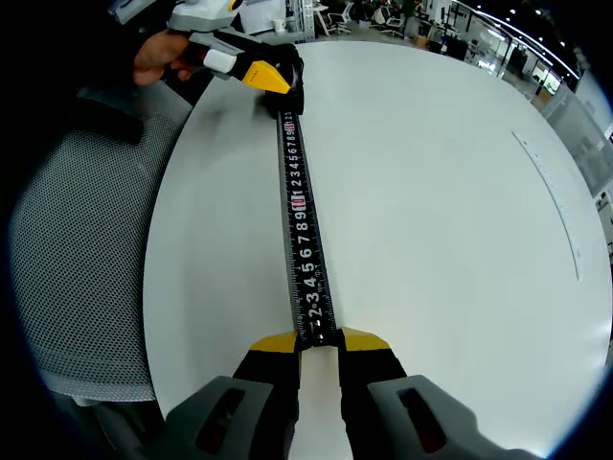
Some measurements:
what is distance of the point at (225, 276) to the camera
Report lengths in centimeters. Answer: 14.6
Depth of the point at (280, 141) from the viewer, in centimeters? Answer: 18.5
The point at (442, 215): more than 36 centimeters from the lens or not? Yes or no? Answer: No
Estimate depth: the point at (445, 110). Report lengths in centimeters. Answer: 21.7
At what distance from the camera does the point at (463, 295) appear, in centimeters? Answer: 12.6
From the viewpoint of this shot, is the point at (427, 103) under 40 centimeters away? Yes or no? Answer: Yes
